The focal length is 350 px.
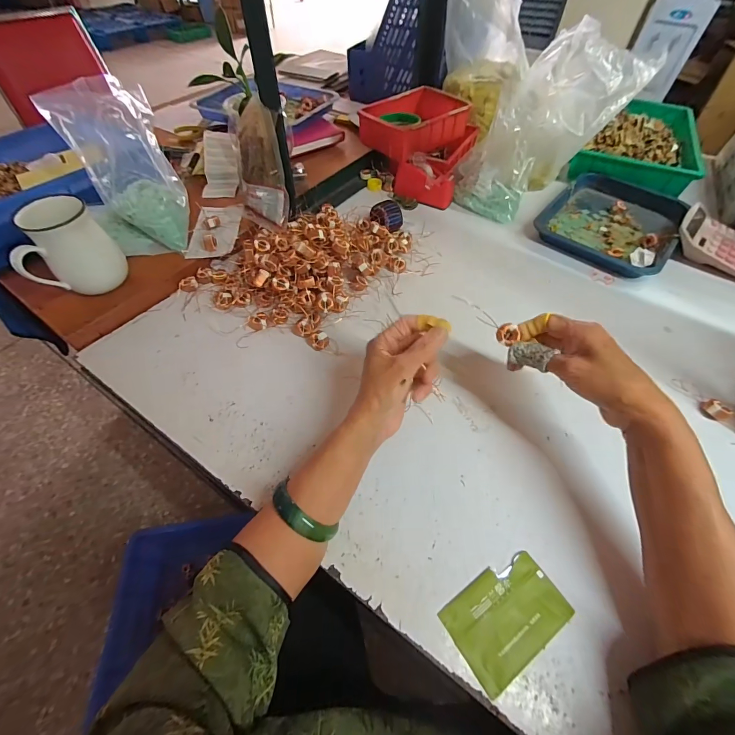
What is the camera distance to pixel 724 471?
400 mm

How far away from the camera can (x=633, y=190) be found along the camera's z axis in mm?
730

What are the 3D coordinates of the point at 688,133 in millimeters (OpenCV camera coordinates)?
(748, -545, 810)

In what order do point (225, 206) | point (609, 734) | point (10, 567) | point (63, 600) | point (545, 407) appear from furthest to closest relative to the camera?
point (10, 567) → point (63, 600) → point (225, 206) → point (545, 407) → point (609, 734)

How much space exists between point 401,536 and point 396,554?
1.6 centimetres

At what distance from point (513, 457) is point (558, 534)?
0.274 ft

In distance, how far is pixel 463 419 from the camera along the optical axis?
0.418 m

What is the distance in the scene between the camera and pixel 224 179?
688 mm

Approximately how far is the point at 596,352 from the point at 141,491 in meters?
1.294

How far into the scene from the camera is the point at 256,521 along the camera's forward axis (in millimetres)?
305

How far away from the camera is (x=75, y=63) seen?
1.281 m

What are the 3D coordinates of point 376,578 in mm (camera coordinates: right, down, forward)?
(8, 194, 320)

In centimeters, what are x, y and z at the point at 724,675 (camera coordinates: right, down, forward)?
(23.5, 20.3, 22.9)

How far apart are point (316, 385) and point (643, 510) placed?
0.351 m

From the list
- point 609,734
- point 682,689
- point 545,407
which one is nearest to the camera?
point 682,689

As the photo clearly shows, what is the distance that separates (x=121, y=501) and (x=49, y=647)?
35.6 centimetres

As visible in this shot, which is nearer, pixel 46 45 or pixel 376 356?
pixel 376 356

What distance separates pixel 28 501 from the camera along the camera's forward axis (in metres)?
1.062

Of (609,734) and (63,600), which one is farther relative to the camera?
(63,600)

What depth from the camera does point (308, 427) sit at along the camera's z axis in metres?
0.416

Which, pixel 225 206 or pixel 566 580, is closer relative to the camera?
pixel 566 580

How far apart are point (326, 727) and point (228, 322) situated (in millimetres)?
446

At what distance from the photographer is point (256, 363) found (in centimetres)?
46.3
